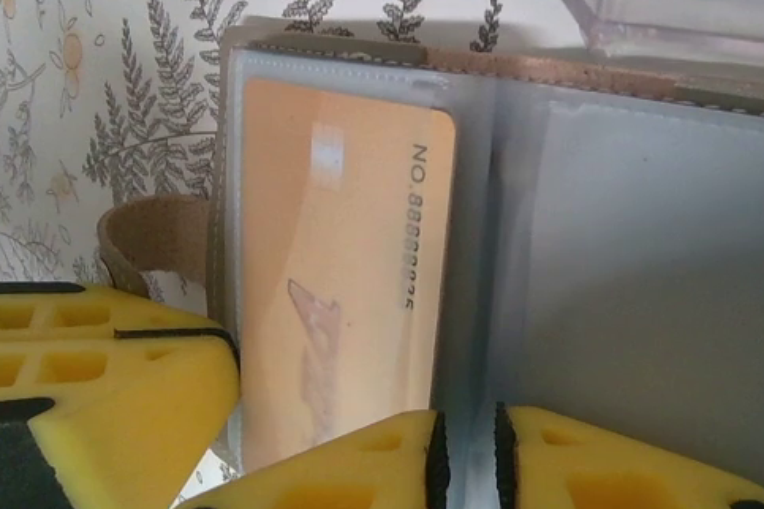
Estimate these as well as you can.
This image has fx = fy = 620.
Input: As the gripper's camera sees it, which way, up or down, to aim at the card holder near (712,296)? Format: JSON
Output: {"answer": "up"}
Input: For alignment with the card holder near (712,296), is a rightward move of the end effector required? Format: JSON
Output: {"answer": true}
